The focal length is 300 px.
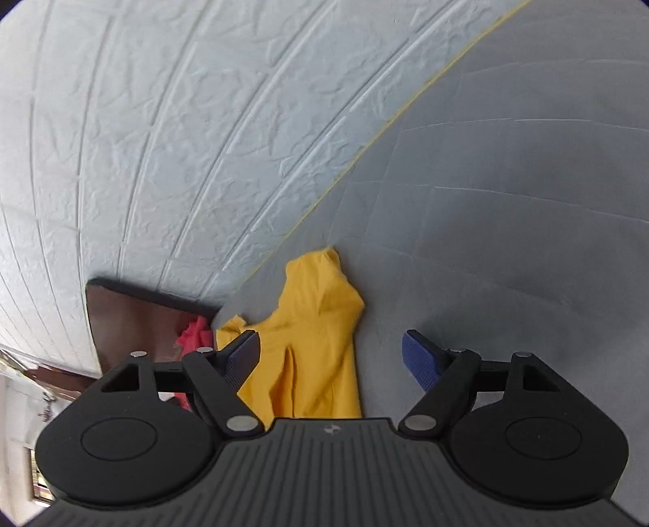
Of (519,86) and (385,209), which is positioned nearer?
(519,86)

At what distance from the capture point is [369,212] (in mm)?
237

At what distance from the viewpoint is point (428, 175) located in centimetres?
19.2

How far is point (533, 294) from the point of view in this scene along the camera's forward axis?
12.1cm

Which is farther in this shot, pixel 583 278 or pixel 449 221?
pixel 449 221

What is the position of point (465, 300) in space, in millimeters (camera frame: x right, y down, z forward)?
(76, 18, 153)

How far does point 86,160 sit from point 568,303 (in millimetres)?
412

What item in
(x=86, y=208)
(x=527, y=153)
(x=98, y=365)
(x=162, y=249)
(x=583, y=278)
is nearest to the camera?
(x=583, y=278)

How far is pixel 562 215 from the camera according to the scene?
113mm

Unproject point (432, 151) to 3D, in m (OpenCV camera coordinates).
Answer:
(0.073, -0.082, 0.193)

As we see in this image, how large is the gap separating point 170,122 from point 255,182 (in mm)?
110

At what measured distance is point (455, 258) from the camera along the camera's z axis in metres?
0.164

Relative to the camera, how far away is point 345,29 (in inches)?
6.71

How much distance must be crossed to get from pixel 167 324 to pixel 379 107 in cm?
53.2

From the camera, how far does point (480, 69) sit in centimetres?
16.1

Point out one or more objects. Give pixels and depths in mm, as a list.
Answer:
- dark brown panel (134,312): 479 mm

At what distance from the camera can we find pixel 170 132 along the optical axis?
232mm

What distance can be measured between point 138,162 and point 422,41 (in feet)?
0.940
